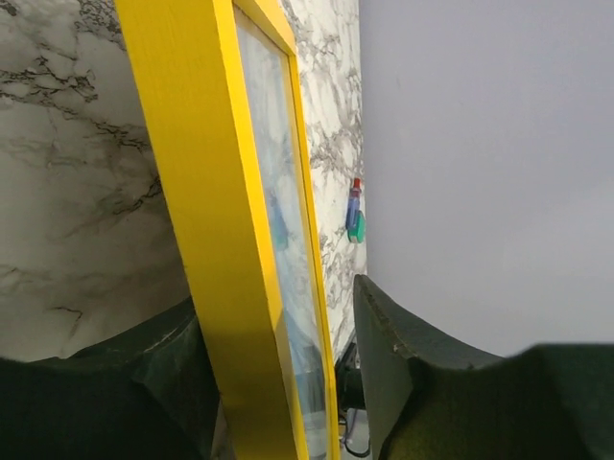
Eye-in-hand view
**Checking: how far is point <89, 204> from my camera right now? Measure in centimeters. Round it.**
Maybe 18 centimeters.

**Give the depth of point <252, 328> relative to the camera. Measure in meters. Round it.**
The camera is 0.10 meters from point <252, 328>.

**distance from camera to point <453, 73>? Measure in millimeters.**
Approximately 754 millimeters.

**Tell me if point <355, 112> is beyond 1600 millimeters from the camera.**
no

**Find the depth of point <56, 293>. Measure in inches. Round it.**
That's 6 inches.

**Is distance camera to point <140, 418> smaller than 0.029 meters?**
no

